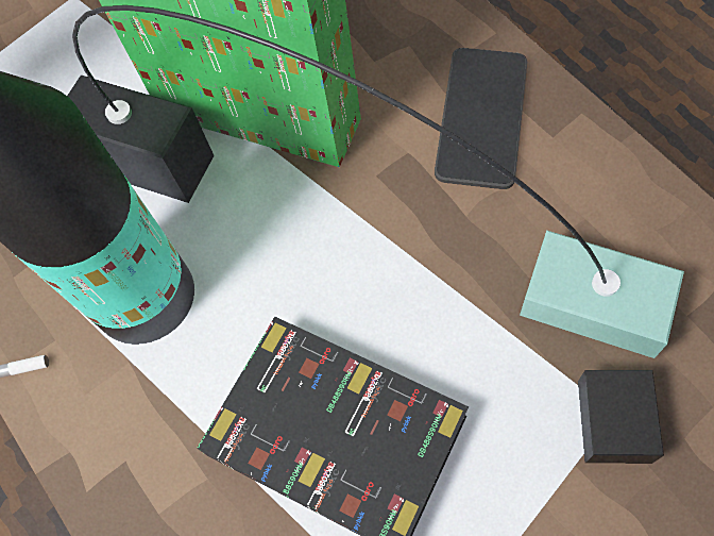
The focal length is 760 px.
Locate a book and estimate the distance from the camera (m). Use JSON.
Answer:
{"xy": [335, 432], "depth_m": 0.570}

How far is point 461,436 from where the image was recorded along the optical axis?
590 millimetres

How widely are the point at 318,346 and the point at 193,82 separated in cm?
25.4

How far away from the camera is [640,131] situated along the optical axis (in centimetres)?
139.7

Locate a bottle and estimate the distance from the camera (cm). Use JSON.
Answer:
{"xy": [50, 194], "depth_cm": 44.0}

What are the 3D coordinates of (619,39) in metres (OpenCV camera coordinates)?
(0.525, -0.455, 1.489)

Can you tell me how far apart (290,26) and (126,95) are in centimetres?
18.9

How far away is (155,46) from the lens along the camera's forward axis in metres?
0.632

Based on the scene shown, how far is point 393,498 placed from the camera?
54.7cm

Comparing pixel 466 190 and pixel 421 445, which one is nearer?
pixel 421 445

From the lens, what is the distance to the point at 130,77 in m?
0.764

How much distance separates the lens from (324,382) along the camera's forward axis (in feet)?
1.926

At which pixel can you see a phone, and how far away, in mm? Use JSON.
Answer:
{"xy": [481, 117], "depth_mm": 703}

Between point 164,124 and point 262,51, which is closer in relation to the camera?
point 262,51

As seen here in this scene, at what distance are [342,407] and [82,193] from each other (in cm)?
24.4

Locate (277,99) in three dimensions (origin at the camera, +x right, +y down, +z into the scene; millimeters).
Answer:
(-65, -140, 635)

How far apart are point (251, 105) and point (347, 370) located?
0.804ft

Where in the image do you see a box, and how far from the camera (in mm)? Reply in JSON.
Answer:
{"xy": [619, 417], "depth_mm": 553}

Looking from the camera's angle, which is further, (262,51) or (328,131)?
(328,131)

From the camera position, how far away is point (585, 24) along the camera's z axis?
4.956 feet

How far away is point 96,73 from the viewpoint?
76.9 centimetres
